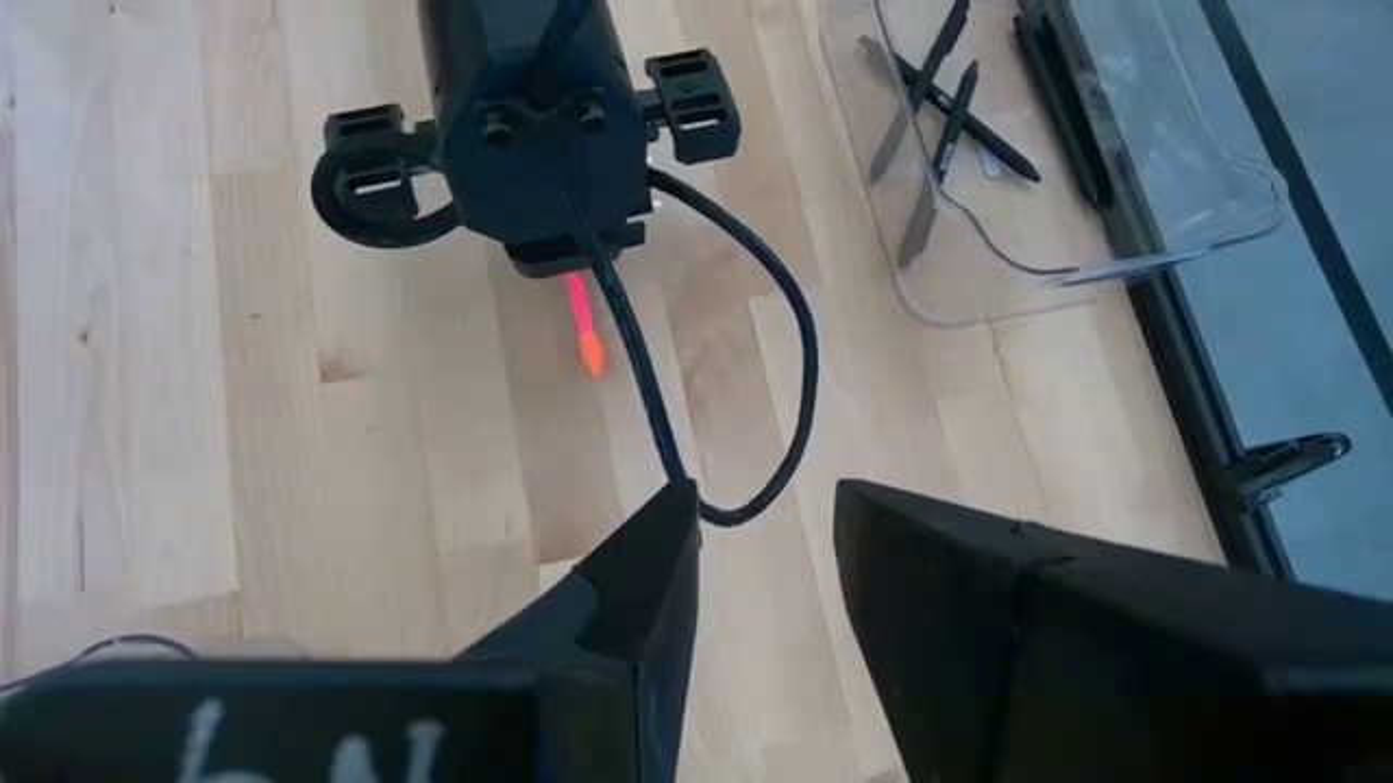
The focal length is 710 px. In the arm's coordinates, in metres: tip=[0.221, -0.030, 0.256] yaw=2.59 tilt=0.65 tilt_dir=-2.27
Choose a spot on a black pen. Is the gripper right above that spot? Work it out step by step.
Black pen: at (941, 98)
Where the gripper would land: (655, 573)
Error right in the picture ≈ 0.180 m
Error up in the picture ≈ 0.300 m
Picture right, in the arm's axes = (cos(yaw), sin(yaw)) = (cos(2.59), sin(2.59)) = (-0.852, 0.524)
Picture up, in the arm's axes = (-sin(yaw), cos(yaw)) = (-0.524, -0.852)
Move = error right × picture right + error up × picture up = 0.180 × (-0.852, 0.524) + 0.300 × (-0.524, -0.852) = (-0.311, -0.161) m
Target = tip + move = (0.221, -0.030) + (-0.311, -0.161) = (-0.090, -0.191) m
Distance to move = √((-0.311)² + (-0.161)²) = 0.350 m
Lined up (within 0.02 m)? 0.350 ≥ 0.02, so no
